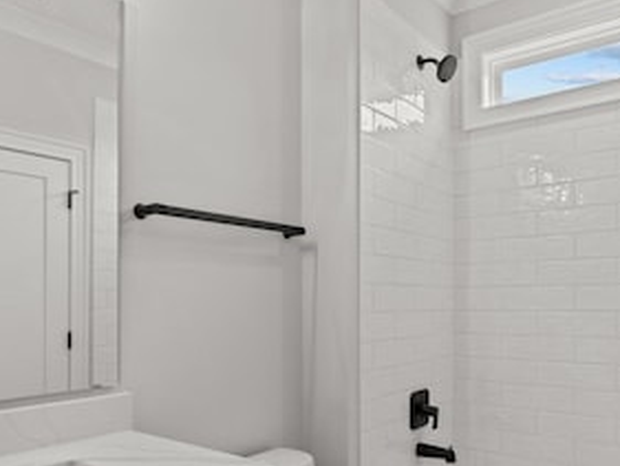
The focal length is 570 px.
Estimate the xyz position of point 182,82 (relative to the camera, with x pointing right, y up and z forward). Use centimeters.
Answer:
(-38, 44, 184)

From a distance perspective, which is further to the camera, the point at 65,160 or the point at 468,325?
the point at 468,325

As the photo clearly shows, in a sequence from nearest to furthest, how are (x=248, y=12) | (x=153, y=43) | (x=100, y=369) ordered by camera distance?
(x=100, y=369)
(x=153, y=43)
(x=248, y=12)

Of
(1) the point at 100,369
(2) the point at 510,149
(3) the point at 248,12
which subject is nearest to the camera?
(1) the point at 100,369

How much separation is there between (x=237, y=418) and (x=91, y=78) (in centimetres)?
110

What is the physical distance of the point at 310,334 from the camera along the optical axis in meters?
2.14

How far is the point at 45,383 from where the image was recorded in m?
1.41

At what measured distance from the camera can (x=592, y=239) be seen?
2332 mm

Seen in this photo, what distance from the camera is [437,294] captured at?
8.42 feet

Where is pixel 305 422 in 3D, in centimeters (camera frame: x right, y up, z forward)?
(-1, -73, 210)

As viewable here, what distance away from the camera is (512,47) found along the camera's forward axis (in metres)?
2.69

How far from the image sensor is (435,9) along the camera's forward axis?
2.77 m

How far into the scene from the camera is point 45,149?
1.48 metres

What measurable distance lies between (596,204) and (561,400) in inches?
33.5

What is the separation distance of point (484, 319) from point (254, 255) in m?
1.20

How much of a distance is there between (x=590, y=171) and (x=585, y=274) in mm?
436

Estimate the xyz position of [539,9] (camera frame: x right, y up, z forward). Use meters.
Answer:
(1.03, 0.97, 2.61)

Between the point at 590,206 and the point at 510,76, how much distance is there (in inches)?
30.1

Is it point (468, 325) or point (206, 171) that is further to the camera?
point (468, 325)

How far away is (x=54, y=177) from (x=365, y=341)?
3.76ft

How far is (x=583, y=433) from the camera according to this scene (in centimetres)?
226

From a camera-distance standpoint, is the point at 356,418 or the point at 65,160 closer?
the point at 65,160

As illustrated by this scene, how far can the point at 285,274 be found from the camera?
84.2 inches
